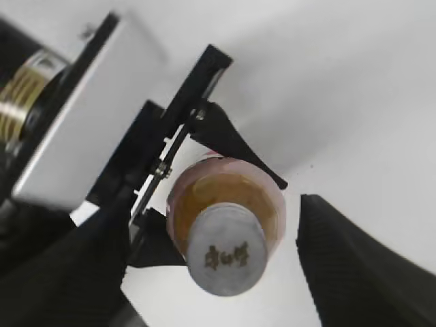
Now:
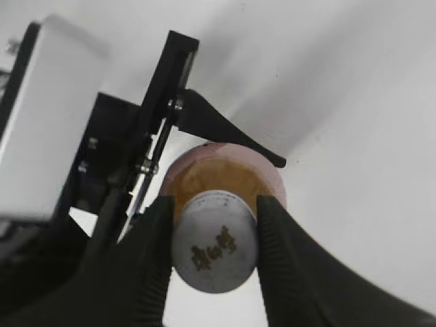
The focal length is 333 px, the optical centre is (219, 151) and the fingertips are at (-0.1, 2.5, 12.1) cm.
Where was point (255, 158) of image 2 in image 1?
[262, 177]
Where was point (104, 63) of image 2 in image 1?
[160, 67]
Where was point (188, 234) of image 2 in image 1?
[206, 239]
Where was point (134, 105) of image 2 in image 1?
[161, 109]
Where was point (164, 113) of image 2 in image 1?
[184, 120]
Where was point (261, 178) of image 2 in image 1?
[268, 197]
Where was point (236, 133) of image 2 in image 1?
[247, 151]
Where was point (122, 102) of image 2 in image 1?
[153, 105]
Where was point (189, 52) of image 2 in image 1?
[220, 68]
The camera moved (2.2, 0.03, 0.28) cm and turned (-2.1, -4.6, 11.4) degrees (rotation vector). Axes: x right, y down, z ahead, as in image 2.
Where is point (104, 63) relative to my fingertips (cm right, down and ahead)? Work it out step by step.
In image 1: (160, 67)
Lens distortion: small
Corrected for the turn = (160, 67) rotated by (2.1, 4.6, -11.4) degrees = (170, 66)
Parallax in x = 170 - 104 = 66 px
Pixels from centre = 170 - 219 = -49 px
Depth = (focal length * move right - pixels from centre * move ahead) / parallax = (333 * 2.2 - (-49) * 0.28) / 66 = (732.6 - (-13.72)) / 66 = 746.32 / 66 = 11.3 cm
Right of the camera = (x - centre x) * depth / focal length = (104 - 219) * 11.3 / 333 = -3.9 cm
Down from the camera = (y - centre y) * depth / focal length = (63 - 151) * 11.3 / 333 = -3.0 cm
From the fingertips = (right, down, depth) - fingertips = (-3.9, -3.0, 11.3) - (-0.1, 2.5, 12.1) = (-3.8, -5.5, -0.8) cm
Would closing now pinch that exact spot? no
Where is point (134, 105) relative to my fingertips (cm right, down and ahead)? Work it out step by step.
In image 1: (161, 109)
Lens distortion: small
Corrected for the turn = (161, 109) rotated by (2.1, 4.6, -11.4) degrees = (180, 107)
Parallax in x = 180 - 134 = 46 px
Pixels from centre = 180 - 219 = -39 px
Depth = (focal length * move right - pixels from centre * move ahead) / parallax = (333 * 2.2 - (-39) * 0.28) / 46 = (732.6 - (-10.92)) / 46 = 743.52 / 46 = 16.2 cm
Right of the camera = (x - centre x) * depth / focal length = (134 - 219) * 16.2 / 333 = -4.1 cm
Down from the camera = (y - centre y) * depth / focal length = (105 - 151) * 16.2 / 333 = -2.2 cm
From the fingertips = (right, down, depth) - fingertips = (-4.1, -2.2, 16.2) - (-0.1, 2.5, 12.1) = (-4.0, -4.7, 4.1) cm
Would closing now pinch that exact spot? no
